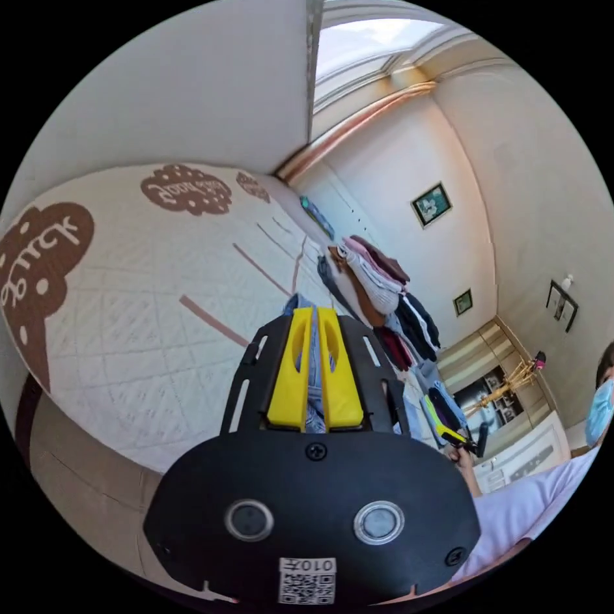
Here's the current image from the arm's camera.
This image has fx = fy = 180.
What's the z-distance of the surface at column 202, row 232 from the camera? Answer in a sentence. I'd estimate 350 millimetres.
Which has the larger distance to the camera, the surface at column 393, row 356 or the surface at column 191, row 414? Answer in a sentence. That's the surface at column 393, row 356.
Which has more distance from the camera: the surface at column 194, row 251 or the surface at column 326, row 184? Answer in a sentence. That's the surface at column 326, row 184.
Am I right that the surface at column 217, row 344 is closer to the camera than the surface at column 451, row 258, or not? yes
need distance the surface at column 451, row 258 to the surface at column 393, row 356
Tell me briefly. About 3239 millimetres.
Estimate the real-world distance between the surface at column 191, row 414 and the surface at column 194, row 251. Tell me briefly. roughly 284 millimetres
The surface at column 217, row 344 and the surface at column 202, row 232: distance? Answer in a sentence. It comes to 264 millimetres.
